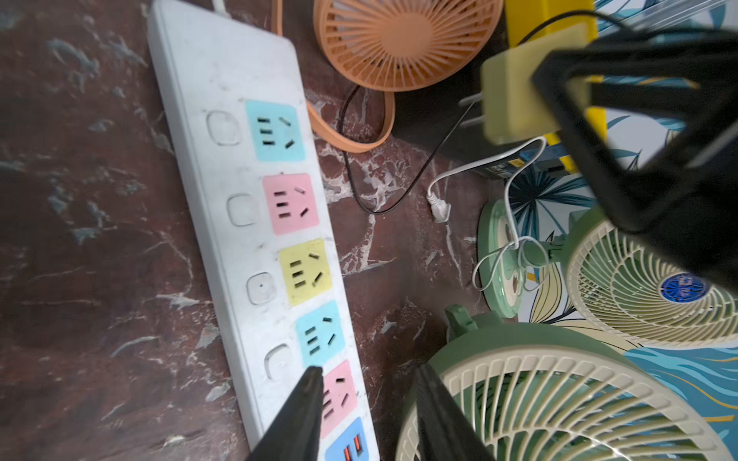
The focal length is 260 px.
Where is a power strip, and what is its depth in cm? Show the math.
Pixel: (226, 68)
Edge pixels: (199, 245), (328, 215)
Span in the image = √((328 − 199)² + (245 − 215)²) = 132 px
Real span ≈ 7.9 cm
Depth = focal length × real span ÷ span in the image = 260 × 7.9 ÷ 132 = 15.6 cm
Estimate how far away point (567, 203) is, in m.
0.591
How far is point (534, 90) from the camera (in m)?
0.127
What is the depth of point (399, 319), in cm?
28.2
